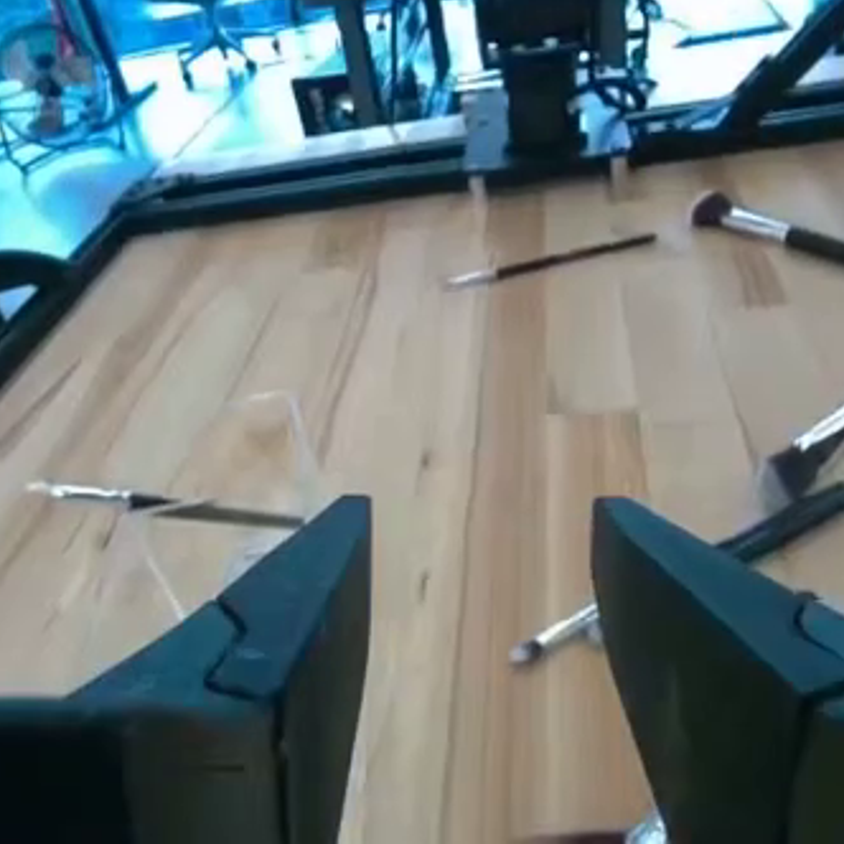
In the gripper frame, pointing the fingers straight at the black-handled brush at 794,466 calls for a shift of 145 mm right and 87 mm down.
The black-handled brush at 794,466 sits 335 mm from the camera.
